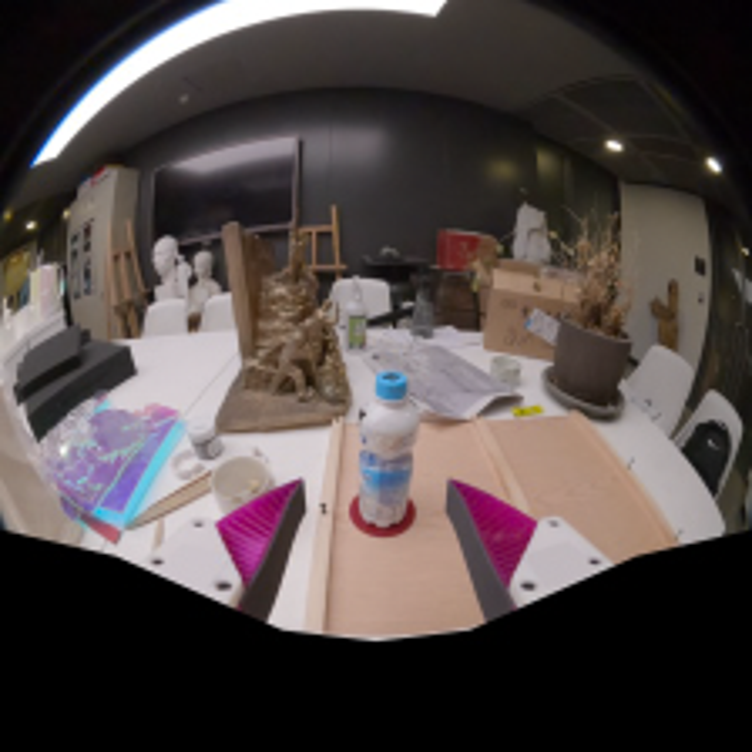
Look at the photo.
What is the position of the brown wooden sculpture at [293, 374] expressed in the camera frame? Axes: x right, y down, z forward. Answer in mm.

(-162, 0, 549)

Express the location of the bottle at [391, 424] relative to the camera as a 3D vector in mm, with the axes being x right, y down, z forward.

(12, 47, 272)

